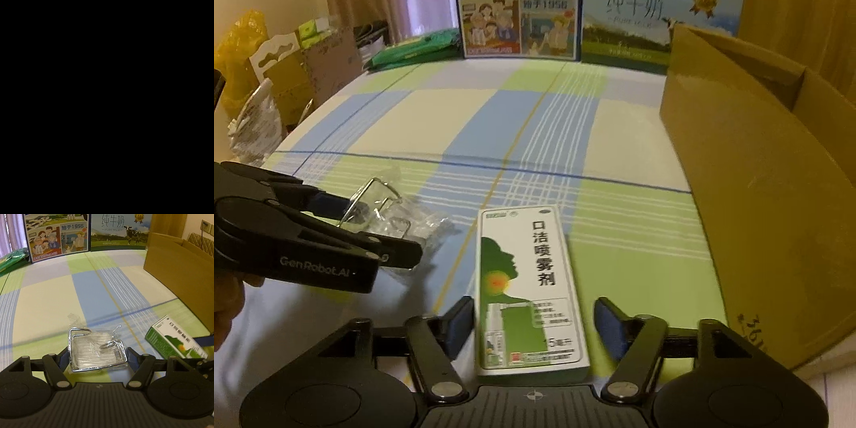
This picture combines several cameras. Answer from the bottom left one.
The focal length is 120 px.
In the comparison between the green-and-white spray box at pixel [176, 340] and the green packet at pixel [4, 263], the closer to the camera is the green-and-white spray box.
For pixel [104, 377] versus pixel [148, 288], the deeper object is pixel [148, 288].
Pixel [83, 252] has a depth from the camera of 40.6 cm.
